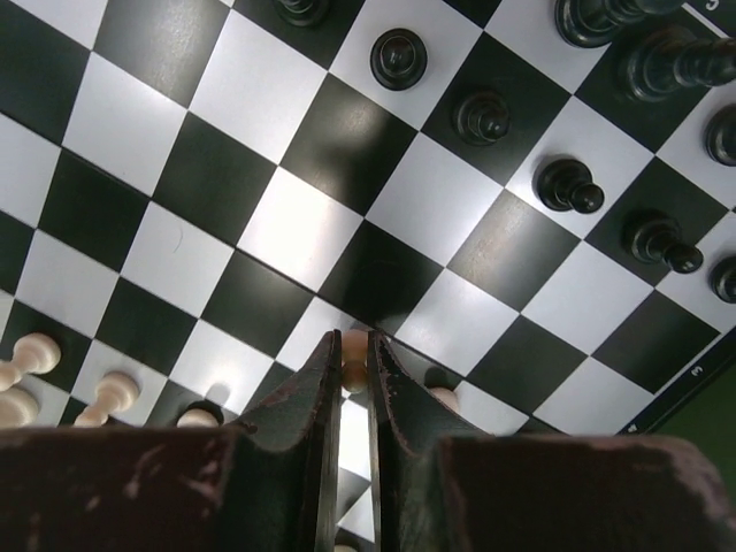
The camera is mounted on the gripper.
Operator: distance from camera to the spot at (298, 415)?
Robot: 8.1cm
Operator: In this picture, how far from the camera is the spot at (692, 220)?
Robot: 14.0cm
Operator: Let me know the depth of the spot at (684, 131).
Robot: 13.0cm
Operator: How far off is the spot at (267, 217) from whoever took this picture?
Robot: 14.8cm
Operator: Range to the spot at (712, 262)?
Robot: 14.5cm
